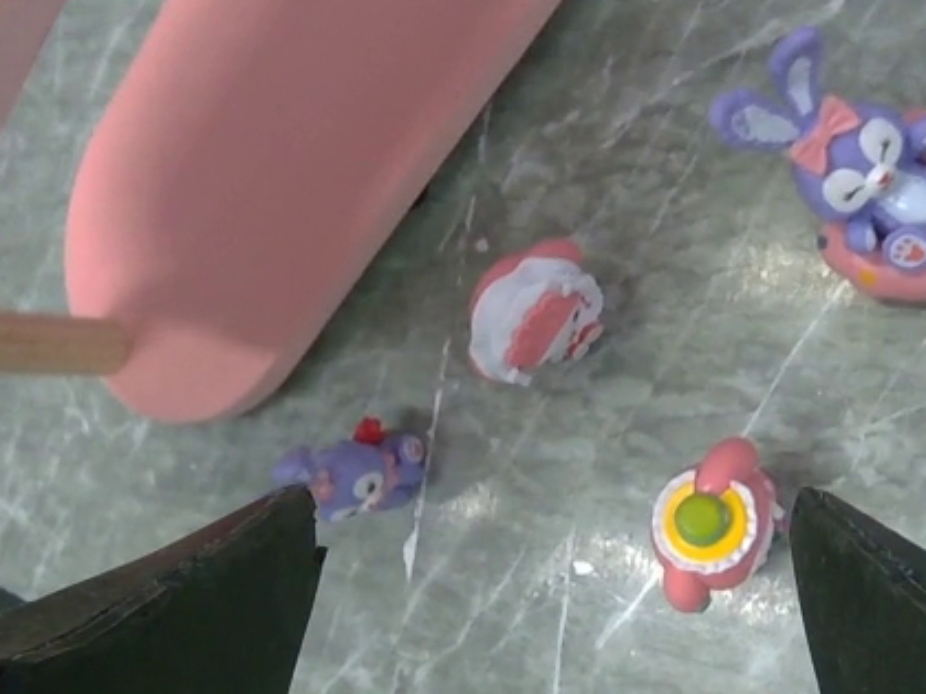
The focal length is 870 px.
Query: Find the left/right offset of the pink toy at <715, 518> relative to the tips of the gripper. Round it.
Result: 5 cm right.
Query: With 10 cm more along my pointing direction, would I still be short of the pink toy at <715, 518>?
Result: No.
